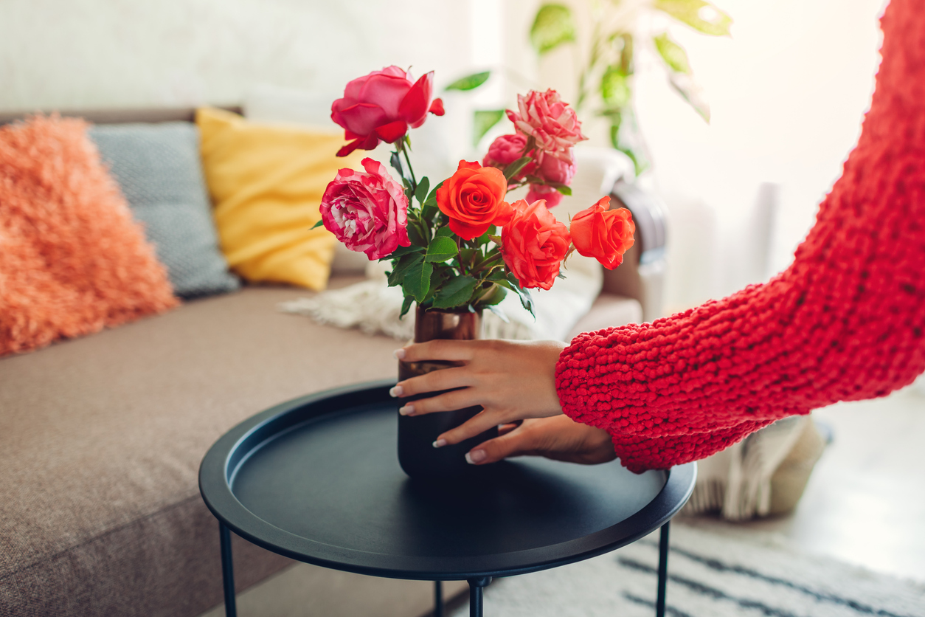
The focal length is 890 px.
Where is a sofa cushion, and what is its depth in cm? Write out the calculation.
Location: (270, 195)
Opposite edges: (235, 114), (303, 285)
Size in pixels = √((303 - 235)² + (285 - 114)²) = 184 px
True size ≈ 39.5 cm
Depth = focal length × true size / size in pixels = 890 × 39.5 / 184 = 191.1 cm
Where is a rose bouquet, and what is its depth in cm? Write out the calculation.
Location: (468, 203)
Opposite edges: (338, 153), (623, 250)
Size in pixels = √((623 - 338)² + (250 - 153)²) = 301 px
True size ≈ 30.8 cm
Depth = focal length × true size / size in pixels = 890 × 30.8 / 301 = 91.1 cm
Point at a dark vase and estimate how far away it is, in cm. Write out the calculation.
Location: (437, 422)
Opposite edges: (432, 477), (445, 311)
Size in pixels = √((445 - 432)² + (477 - 311)²) = 167 px
True size ≈ 19.0 cm
Depth = focal length × true size / size in pixels = 890 × 19.0 / 167 = 101.3 cm
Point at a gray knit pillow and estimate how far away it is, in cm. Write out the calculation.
Location: (170, 200)
Opposite edges: (132, 124), (214, 292)
Size in pixels = √((214 - 132)² + (292 - 124)²) = 187 px
True size ≈ 37.5 cm
Depth = focal length × true size / size in pixels = 890 × 37.5 / 187 = 178.5 cm
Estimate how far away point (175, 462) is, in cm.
118.0
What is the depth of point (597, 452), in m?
1.062
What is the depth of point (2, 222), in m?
1.485
